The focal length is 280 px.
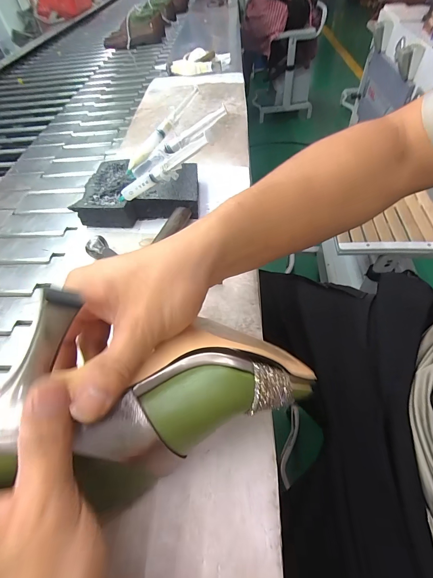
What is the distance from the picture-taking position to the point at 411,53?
1085mm

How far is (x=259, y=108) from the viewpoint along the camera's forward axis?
224.9cm

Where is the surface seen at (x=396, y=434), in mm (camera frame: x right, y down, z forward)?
(263, 211, 412)

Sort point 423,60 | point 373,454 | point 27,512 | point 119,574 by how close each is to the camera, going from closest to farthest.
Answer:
point 27,512 → point 119,574 → point 373,454 → point 423,60

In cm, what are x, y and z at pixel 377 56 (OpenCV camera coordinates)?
(79.1, -114.4, 139.3)

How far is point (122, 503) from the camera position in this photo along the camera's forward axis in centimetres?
20.5

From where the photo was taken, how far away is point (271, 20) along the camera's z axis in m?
1.81

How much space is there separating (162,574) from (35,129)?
100.9 centimetres

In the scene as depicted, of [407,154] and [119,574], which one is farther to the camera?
[407,154]

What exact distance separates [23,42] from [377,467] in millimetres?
2230

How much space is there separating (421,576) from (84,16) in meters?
2.88

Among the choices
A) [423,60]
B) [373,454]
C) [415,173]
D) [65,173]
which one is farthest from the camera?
[423,60]

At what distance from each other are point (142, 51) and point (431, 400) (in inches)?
62.65

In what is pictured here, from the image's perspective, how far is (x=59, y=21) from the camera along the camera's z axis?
5.441 ft

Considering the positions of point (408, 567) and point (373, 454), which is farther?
point (373, 454)

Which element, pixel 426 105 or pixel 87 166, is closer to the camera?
pixel 426 105

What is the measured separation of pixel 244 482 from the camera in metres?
0.21

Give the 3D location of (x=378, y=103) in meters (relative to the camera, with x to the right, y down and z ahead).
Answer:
(0.783, -0.892, 1.366)

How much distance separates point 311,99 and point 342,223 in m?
2.49

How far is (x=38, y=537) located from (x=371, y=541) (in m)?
0.41

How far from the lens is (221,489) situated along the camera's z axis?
213mm

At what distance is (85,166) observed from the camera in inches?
24.92

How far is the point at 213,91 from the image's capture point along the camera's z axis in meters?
0.68
